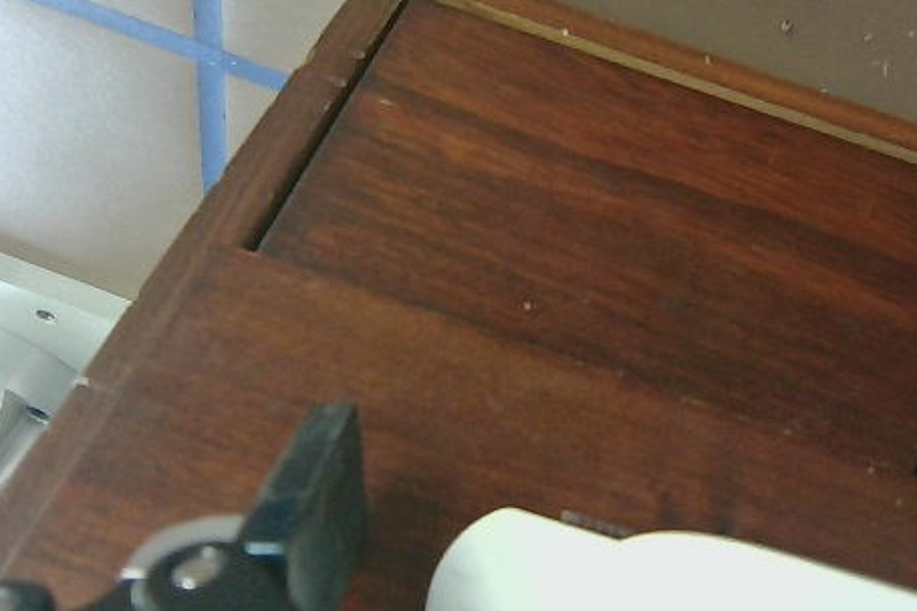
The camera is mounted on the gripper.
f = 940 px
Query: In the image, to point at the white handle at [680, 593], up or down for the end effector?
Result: down
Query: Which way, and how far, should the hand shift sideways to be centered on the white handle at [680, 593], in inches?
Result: right by 0.3 inches
